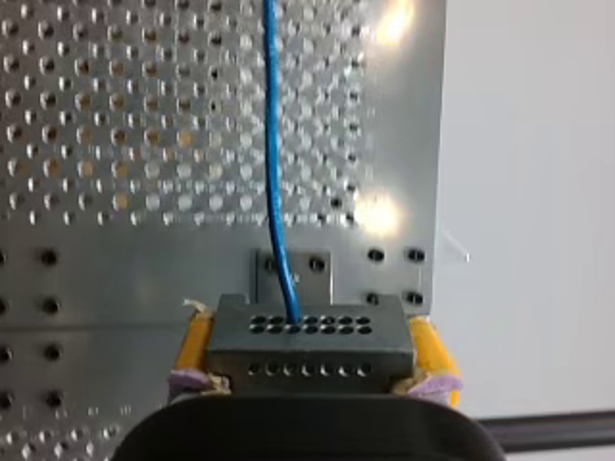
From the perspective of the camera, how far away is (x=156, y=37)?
1.184 feet

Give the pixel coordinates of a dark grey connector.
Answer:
(308, 339)

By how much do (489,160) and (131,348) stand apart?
0.280 metres

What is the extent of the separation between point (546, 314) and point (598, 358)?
63mm

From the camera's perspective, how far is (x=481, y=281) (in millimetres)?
433

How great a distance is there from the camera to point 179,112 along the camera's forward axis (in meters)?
0.368

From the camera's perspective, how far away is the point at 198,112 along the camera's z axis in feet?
1.212

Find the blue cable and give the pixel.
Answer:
(271, 145)

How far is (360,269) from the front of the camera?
1.303 feet

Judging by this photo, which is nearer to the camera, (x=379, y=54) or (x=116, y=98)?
(x=116, y=98)

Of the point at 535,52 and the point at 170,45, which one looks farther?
the point at 535,52

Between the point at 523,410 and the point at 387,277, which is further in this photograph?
the point at 523,410

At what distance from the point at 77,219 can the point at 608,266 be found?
0.387 m

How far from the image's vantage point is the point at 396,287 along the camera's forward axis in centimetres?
40.3

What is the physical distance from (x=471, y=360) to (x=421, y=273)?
9.1cm

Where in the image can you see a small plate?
(298,271)

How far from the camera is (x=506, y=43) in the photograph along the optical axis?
0.412m

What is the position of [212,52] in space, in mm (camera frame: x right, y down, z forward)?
(-60, -112, 368)

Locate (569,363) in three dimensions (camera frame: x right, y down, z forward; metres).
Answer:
(0.208, 0.106, 0.459)

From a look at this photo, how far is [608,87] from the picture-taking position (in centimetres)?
43.0
